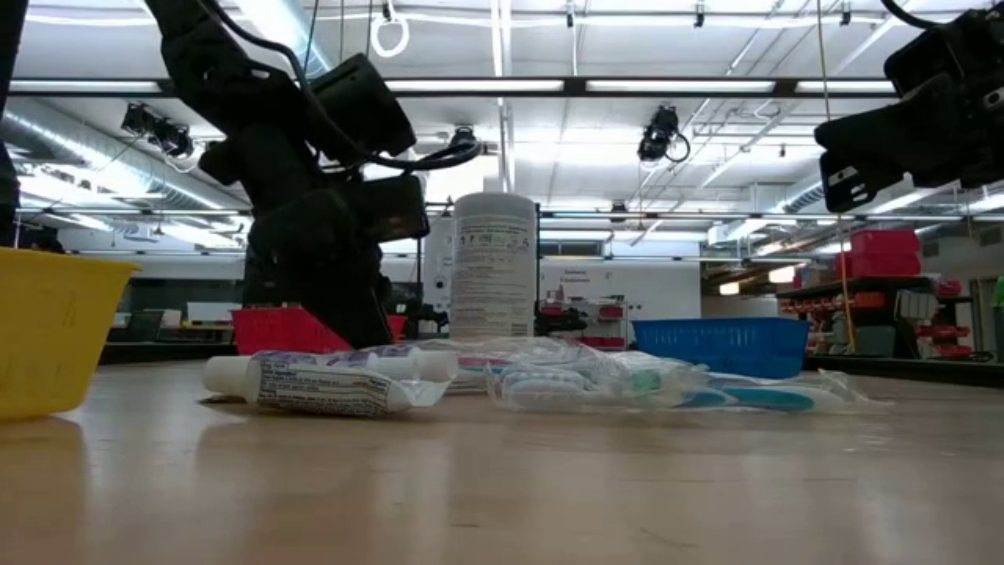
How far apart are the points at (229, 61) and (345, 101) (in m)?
0.083
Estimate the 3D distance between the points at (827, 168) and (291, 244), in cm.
44.8
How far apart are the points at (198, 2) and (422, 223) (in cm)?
23.4
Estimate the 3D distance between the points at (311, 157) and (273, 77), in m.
0.058
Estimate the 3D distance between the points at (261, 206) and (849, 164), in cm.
42.0
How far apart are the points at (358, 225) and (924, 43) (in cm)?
42.2
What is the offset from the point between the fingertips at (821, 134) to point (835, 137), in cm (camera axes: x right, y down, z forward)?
0.5, 0.4, -0.7
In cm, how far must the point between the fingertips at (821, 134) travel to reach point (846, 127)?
1.5
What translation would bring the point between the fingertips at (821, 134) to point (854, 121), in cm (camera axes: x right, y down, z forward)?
1.8, -0.7, -0.7
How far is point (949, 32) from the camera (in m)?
0.356
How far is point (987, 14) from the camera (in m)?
0.339
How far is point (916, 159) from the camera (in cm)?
34.3
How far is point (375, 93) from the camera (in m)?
0.371
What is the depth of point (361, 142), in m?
0.381
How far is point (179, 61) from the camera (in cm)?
36.4
